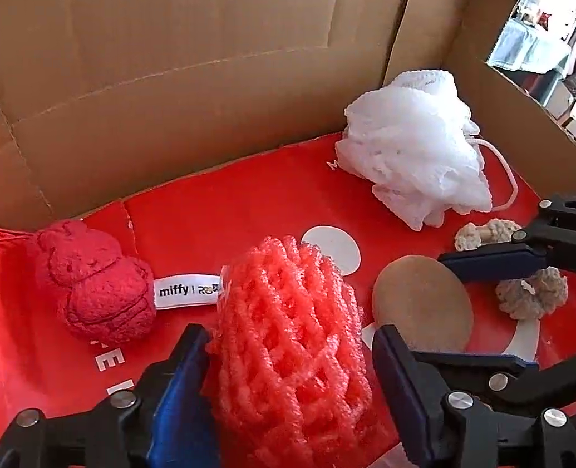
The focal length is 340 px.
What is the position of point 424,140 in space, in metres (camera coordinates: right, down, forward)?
(0.065, -0.045, 0.151)

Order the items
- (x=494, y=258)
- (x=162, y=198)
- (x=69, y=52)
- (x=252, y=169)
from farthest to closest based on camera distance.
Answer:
(x=252, y=169)
(x=162, y=198)
(x=494, y=258)
(x=69, y=52)

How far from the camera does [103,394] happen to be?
0.369 feet

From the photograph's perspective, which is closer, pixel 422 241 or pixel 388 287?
pixel 388 287

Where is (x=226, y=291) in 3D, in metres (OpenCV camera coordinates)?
(-0.020, 0.018, 0.107)

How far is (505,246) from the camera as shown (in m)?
0.138

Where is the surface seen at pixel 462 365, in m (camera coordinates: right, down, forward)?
(0.063, 0.047, 0.107)

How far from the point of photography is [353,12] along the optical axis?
0.151 metres

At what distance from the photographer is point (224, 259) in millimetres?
157

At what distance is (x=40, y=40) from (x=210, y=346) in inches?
5.00

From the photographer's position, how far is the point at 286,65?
6.31 inches

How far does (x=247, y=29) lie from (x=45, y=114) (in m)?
0.094

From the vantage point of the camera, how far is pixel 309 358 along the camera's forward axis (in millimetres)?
82

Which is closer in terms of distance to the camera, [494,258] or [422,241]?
[494,258]

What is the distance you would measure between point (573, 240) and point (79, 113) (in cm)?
21.9

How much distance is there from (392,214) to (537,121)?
0.403ft

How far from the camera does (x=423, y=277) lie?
0.508 feet

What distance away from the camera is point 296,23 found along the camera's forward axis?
0.142 m

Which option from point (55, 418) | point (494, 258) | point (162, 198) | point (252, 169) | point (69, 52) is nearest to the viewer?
point (55, 418)

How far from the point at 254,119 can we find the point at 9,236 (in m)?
0.143

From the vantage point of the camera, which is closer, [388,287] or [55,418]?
[55,418]

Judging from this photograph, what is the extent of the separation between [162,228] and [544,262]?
18.3 cm

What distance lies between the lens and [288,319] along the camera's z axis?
3.55 inches
